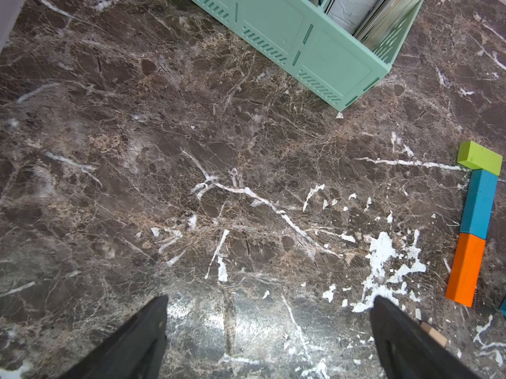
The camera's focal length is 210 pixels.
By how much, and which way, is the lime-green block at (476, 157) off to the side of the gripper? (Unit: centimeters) right 30 centimeters
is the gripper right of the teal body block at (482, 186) no
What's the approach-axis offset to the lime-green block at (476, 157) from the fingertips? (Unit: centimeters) roughly 23 centimeters
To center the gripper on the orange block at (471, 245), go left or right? right
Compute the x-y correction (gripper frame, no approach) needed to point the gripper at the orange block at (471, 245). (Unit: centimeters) right 28 centimeters, then down 11 centimeters
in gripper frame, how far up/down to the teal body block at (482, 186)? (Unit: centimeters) down 4 centimeters
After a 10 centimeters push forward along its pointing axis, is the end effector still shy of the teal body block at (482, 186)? yes
